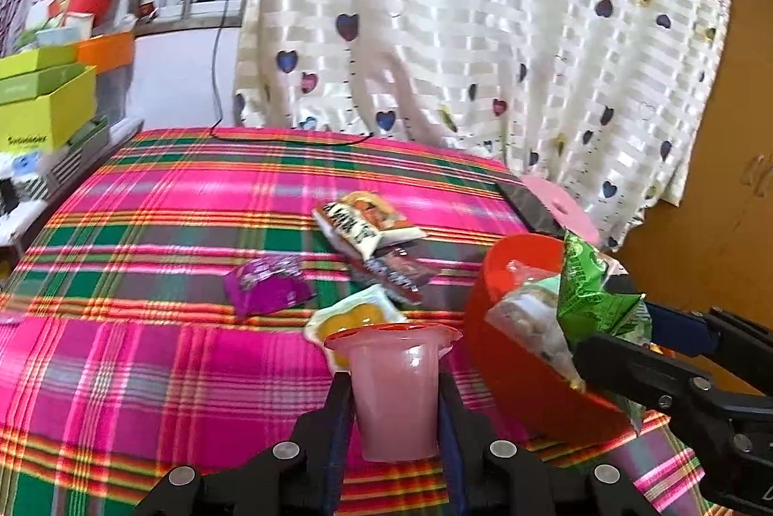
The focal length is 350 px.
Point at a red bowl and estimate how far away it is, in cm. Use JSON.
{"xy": [511, 368], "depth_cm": 22.7}
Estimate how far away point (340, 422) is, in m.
0.093
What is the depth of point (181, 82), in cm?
57.1
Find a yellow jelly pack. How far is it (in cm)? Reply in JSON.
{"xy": [358, 314], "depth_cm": 25.3}
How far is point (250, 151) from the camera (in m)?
0.484
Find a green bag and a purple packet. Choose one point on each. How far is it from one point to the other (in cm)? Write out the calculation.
Green bag: pixel (591, 294), depth ≈ 12.4 cm
Purple packet: pixel (267, 289), depth ≈ 24.4 cm
Gap across the image ≈ 17.0 cm
Depth gap = 24.4 − 12.4 = 12.0 cm
Straight-line distance = √(gap across the image² + depth gap²) = √(17.0² + 12.0²) = 20.8 cm
